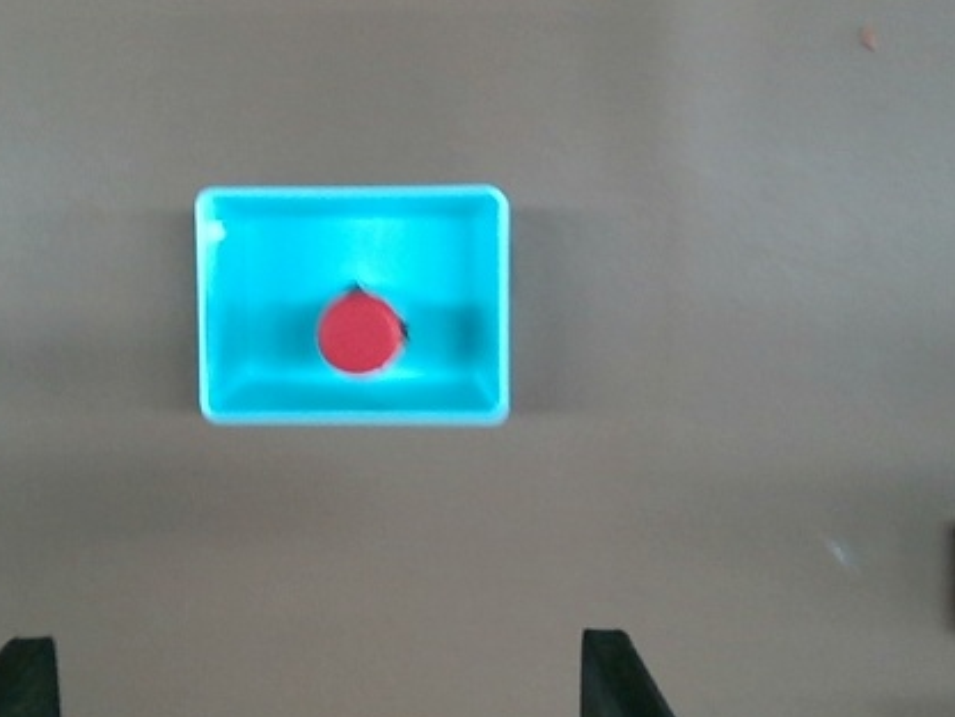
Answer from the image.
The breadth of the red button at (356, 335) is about 37 mm.
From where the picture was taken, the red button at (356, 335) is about 402 mm away.
